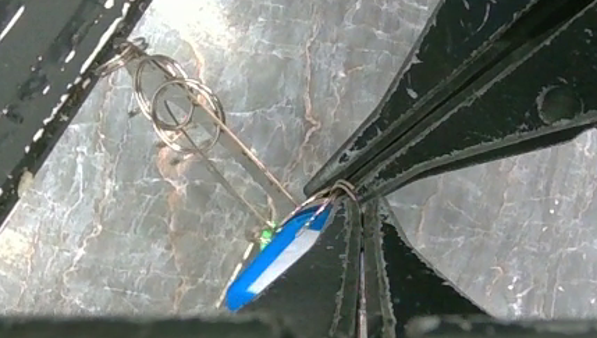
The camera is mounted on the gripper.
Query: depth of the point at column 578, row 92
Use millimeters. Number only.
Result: 103
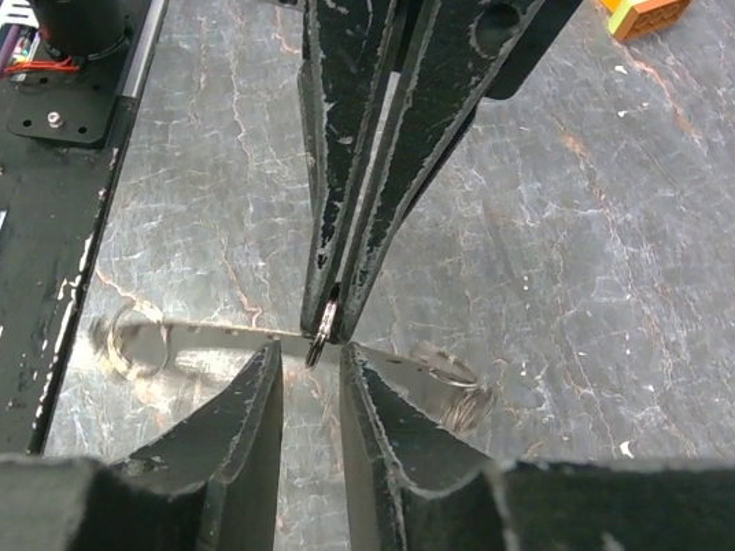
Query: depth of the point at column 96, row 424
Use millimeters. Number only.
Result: 337
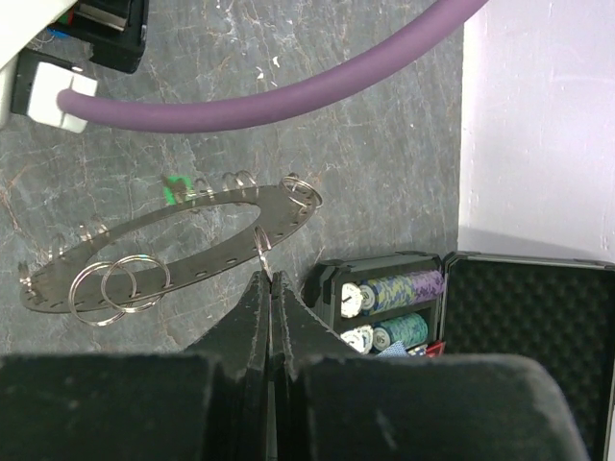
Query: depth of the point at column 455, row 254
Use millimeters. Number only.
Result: 568
